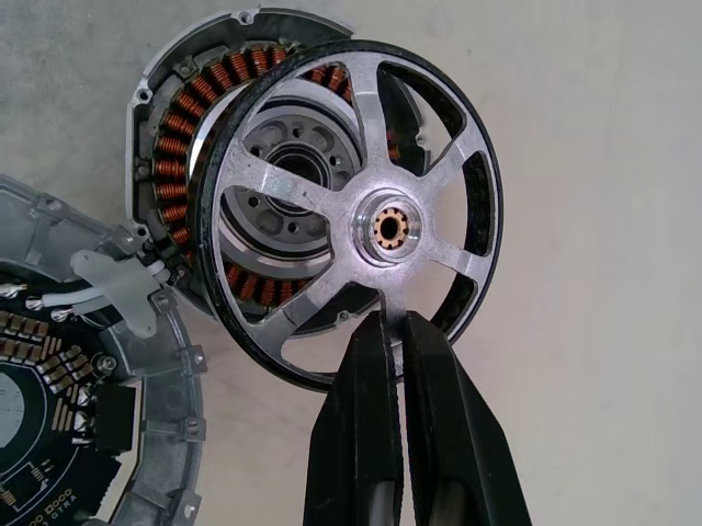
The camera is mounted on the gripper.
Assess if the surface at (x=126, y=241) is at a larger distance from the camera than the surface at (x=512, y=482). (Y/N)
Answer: Y
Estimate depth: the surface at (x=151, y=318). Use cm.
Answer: ~9.4 cm
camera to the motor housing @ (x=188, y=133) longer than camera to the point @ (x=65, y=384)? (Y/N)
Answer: Y
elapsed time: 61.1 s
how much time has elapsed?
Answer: 61.1 s
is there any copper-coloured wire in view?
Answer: yes, there are copper-coloured coils around the inside of the round housing.
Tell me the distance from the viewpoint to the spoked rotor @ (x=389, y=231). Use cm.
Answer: ~9.6 cm
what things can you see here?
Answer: there's a spoked metal wheel, a round housing with copper coils, another housing with a circuit board and white wires, and a black gripper.
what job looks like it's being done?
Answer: taking apart or assembling a motor
